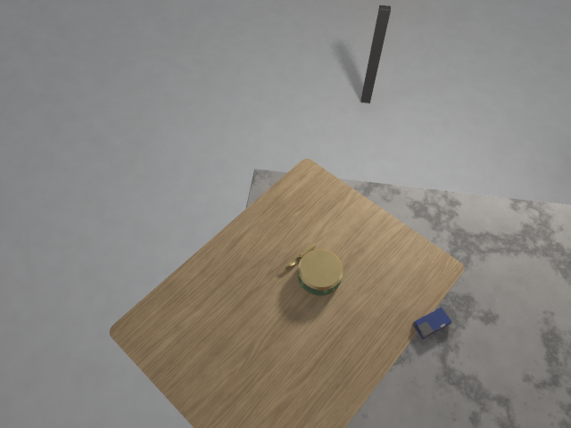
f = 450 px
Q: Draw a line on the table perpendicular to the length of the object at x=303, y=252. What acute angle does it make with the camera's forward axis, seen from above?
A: ~43 deg
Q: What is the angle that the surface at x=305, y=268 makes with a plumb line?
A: ~89 deg
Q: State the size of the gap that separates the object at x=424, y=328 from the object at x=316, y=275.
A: ~15 cm
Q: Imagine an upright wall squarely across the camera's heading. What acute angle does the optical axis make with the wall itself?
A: ~33 deg
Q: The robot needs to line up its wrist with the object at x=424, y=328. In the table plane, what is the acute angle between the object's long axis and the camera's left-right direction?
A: ~27 deg
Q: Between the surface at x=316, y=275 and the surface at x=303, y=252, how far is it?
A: ~7 cm
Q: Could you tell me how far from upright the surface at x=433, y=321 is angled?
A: ~90 deg
